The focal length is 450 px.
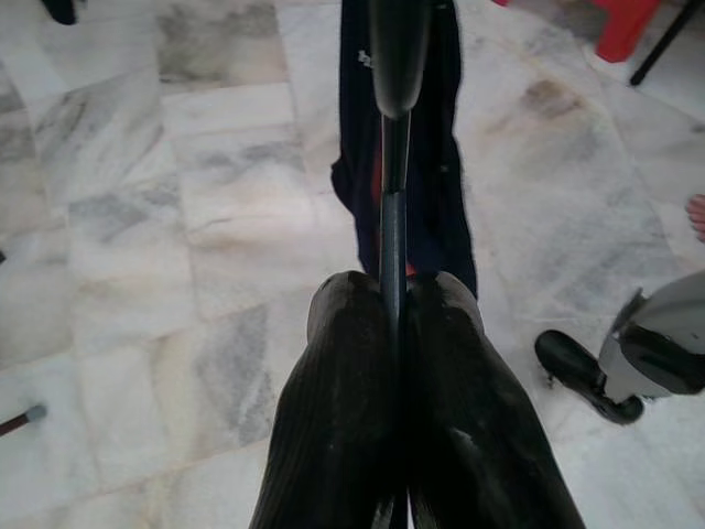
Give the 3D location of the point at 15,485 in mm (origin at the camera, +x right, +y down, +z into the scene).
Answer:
(-630, 405, 813)

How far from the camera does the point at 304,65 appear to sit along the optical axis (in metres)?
1.003

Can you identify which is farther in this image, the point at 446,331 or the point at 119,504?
the point at 119,504

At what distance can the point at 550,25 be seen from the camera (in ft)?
3.218

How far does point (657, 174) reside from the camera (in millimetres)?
864

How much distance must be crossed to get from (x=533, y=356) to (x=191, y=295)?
0.655 metres

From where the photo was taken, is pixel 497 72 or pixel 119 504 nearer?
pixel 119 504

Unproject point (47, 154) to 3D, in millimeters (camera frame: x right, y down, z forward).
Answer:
(-719, -253, 1017)

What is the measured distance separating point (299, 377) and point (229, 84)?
1076mm

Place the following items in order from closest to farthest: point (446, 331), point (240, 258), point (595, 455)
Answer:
point (446, 331) < point (595, 455) < point (240, 258)

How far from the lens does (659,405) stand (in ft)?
2.419

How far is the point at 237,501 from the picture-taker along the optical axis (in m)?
0.766

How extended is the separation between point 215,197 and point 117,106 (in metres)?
0.362

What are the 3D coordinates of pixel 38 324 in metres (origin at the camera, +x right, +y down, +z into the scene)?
(-0.656, 0.123, 0.900)

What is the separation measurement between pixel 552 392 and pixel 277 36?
955 millimetres

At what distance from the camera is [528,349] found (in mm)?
786

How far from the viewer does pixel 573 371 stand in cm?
71.8

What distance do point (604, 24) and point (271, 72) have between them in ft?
2.437

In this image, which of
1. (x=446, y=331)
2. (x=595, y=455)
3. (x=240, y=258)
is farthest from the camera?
(x=240, y=258)

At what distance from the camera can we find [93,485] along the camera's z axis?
0.798 meters

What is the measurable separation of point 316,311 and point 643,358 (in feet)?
1.481

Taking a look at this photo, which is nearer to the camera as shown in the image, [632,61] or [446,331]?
[446,331]

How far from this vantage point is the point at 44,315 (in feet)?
2.966
